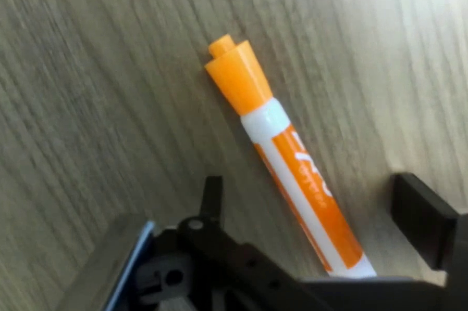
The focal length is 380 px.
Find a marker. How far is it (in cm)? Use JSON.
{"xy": [296, 175], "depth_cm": 15.7}
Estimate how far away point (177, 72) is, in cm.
16.1
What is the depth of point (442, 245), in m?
0.131
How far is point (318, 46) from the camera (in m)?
0.153
